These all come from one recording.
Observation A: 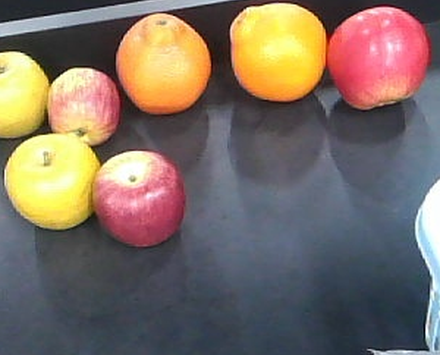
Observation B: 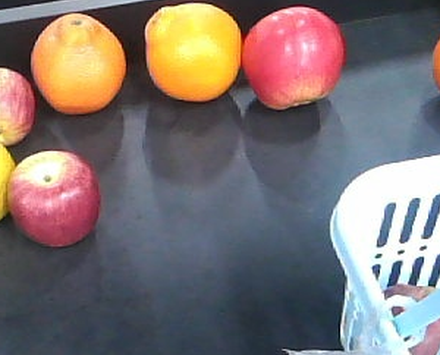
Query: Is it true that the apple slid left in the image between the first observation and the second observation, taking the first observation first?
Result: Yes.
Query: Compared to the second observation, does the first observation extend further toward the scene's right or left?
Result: Left.
